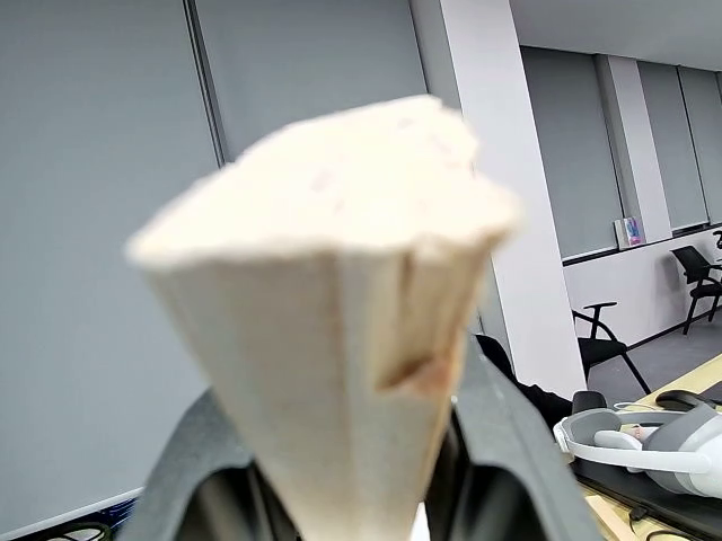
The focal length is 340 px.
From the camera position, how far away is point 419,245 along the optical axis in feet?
0.136

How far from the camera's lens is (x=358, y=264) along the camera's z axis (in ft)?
0.135

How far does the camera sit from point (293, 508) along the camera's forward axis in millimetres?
64

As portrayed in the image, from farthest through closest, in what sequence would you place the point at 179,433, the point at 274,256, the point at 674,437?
the point at 674,437 → the point at 179,433 → the point at 274,256

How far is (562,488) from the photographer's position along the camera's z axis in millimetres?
52

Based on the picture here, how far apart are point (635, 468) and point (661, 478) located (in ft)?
0.177

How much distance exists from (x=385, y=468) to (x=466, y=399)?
2.0 centimetres

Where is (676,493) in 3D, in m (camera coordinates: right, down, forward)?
(0.458, 0.294, 0.487)

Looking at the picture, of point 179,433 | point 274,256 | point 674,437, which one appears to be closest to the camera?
point 274,256

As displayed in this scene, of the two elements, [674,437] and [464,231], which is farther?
[674,437]

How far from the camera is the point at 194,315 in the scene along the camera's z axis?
0.139ft

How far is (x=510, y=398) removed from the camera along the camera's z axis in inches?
2.61

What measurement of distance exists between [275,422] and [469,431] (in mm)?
33

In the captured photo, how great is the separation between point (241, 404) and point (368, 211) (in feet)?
0.109

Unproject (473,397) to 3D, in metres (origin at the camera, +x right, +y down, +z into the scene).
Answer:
(0.022, 0.020, 0.066)

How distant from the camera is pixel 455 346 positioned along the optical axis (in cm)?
5.0

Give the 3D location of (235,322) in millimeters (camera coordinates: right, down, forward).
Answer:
(-16, 4, 43)

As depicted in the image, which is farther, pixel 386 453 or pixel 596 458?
pixel 596 458

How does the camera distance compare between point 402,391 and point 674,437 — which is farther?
point 674,437

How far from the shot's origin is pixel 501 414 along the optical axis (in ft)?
0.206

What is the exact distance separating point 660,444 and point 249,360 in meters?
0.670

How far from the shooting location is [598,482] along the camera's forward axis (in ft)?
1.850
